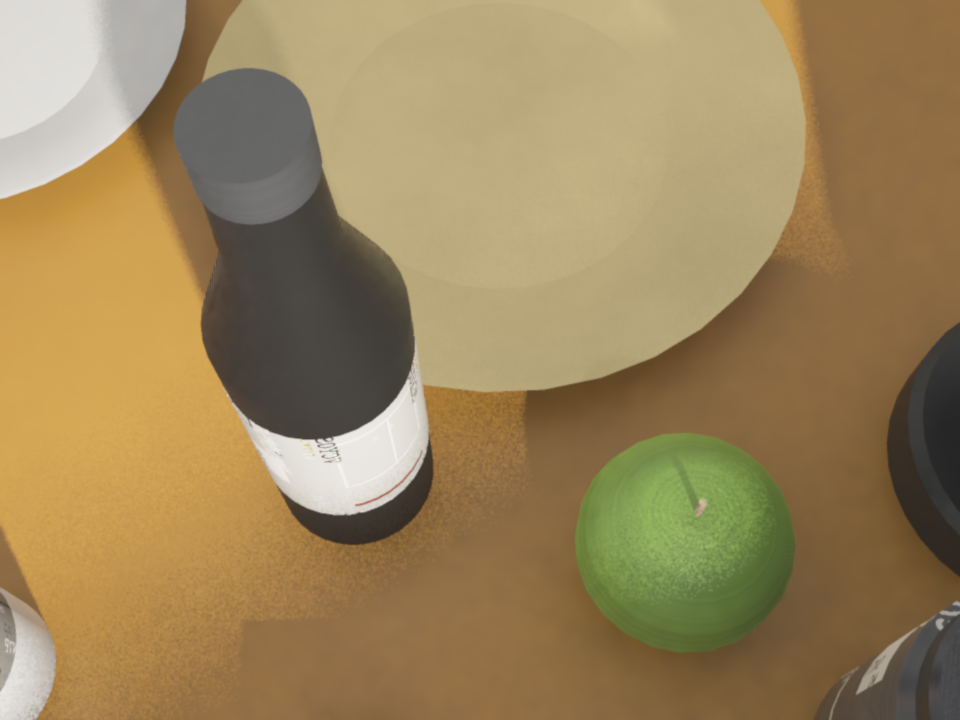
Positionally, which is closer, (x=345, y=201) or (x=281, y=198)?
(x=281, y=198)

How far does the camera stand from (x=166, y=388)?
0.491 m

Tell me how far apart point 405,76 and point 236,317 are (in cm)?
25.8

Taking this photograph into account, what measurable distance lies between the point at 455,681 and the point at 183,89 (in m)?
0.290

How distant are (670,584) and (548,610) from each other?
7.3 centimetres

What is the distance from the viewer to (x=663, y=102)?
1.765 ft

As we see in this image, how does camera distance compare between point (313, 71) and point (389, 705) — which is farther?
point (313, 71)

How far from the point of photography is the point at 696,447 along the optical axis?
1.348ft

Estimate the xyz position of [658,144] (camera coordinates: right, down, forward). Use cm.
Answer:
(7.7, -9.3, 52.9)

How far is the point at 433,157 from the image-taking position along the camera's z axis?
0.528 m

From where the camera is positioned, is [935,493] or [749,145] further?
[749,145]

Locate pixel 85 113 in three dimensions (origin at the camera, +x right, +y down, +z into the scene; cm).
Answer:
(-17.2, -10.8, 53.3)

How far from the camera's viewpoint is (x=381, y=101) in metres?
0.541

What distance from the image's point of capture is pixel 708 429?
0.480 m

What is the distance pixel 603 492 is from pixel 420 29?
0.253 m

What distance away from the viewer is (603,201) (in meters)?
0.518

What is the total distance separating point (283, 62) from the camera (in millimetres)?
539
